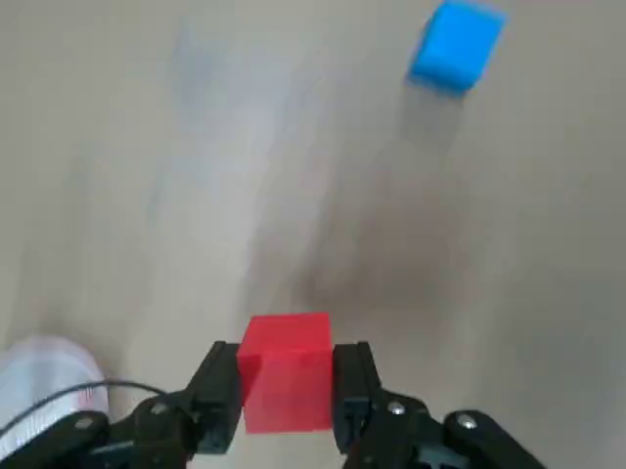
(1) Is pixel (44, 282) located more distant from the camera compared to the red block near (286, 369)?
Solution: Yes
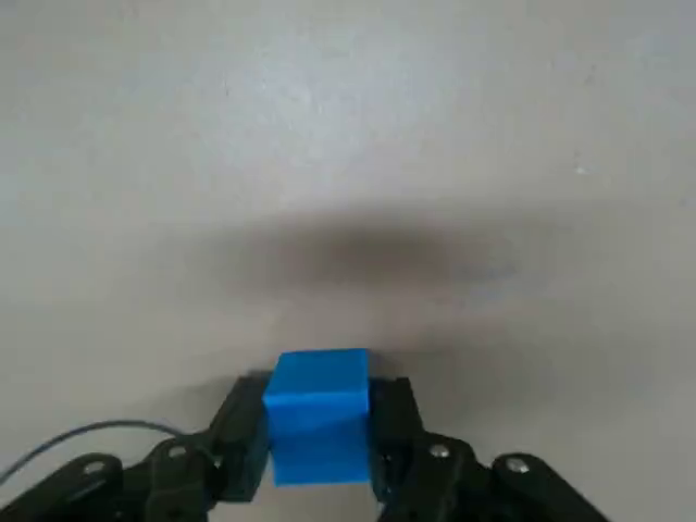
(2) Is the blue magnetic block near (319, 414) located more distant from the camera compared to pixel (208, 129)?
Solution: No
